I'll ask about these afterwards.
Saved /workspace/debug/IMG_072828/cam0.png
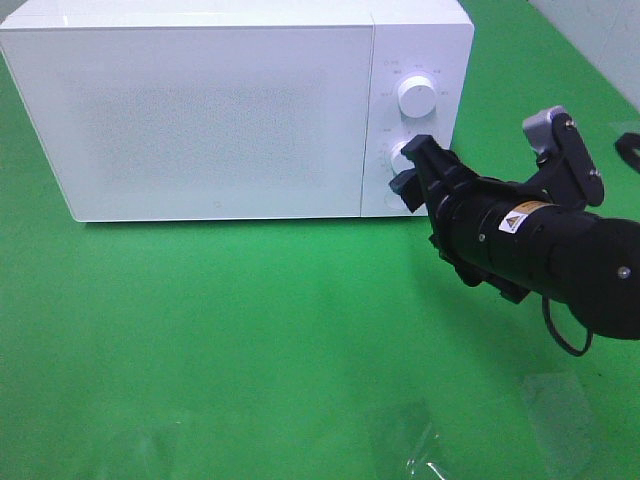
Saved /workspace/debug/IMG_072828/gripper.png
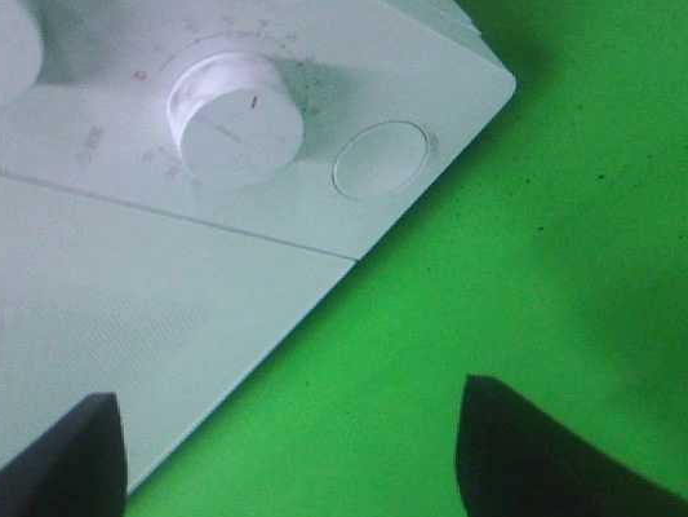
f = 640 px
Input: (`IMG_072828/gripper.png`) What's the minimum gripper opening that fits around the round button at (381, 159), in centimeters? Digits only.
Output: 3.5
